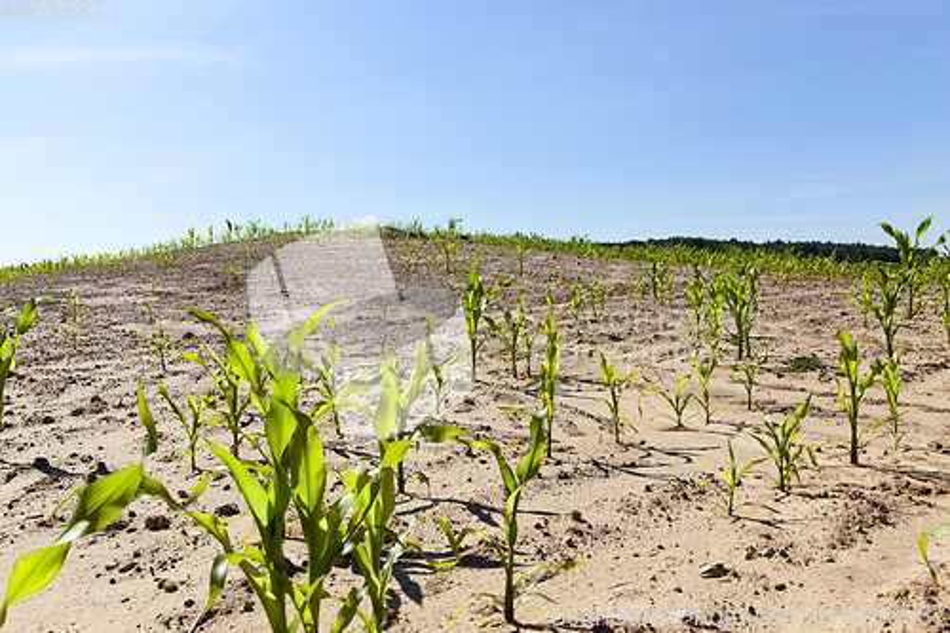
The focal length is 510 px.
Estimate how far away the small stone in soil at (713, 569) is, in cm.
145.8
